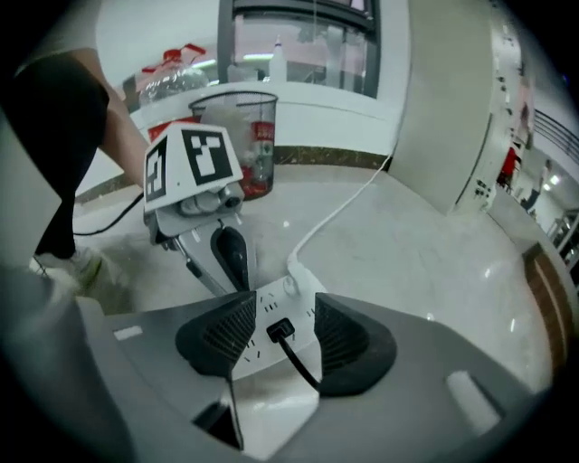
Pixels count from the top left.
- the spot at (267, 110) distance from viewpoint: 27.0 centimeters.
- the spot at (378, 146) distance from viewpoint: 59.6 centimeters.
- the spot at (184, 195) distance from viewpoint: 8.5 centimeters.
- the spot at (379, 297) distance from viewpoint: 18.3 centimeters.
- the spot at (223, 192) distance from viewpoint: 12.7 centimeters.
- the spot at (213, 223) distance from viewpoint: 13.6 centimeters.
